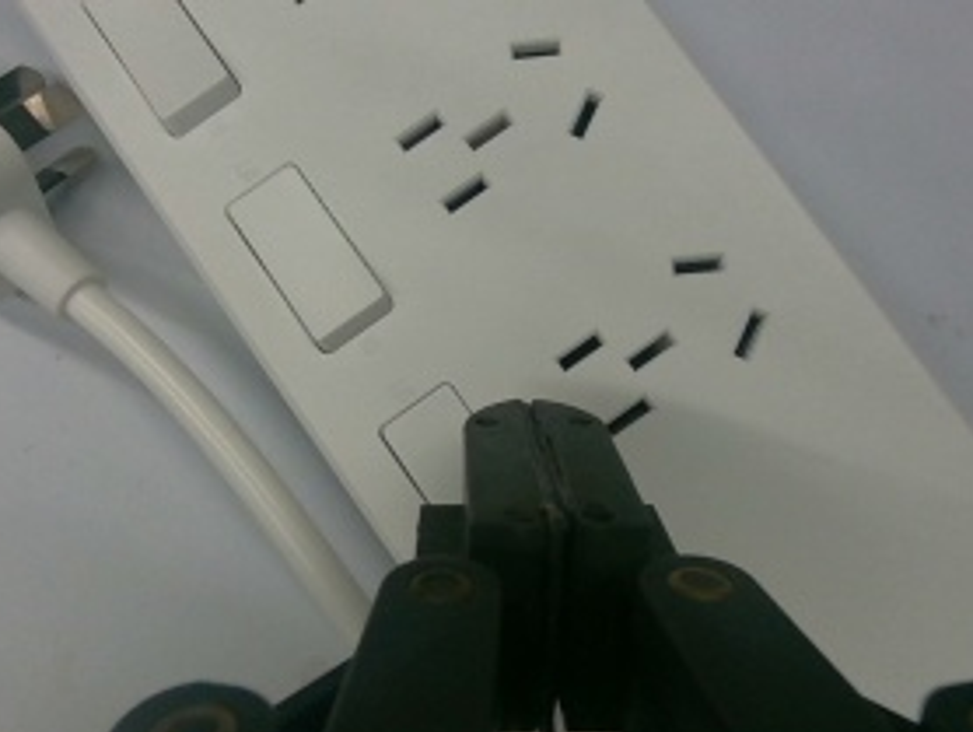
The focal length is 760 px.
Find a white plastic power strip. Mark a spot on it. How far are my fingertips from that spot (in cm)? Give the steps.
Where the fingertips would meet: pixel (520, 463), depth ≈ 11.2 cm
White plastic power strip: pixel (474, 201), depth ≈ 12.2 cm
Forward = object depth - fingertip depth = 12.2 - 11.2 = 1.0 cm
Right of the fingertips ≈ -0.7 cm
Down from the fingertips ≈ -4.1 cm
Distance = √(forward² + right² + down²) = √(1.0² + (-0.7)² + (-4.1)²) = 4.3 cm
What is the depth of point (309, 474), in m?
0.145
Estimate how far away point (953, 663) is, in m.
0.097
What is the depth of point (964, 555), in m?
0.116
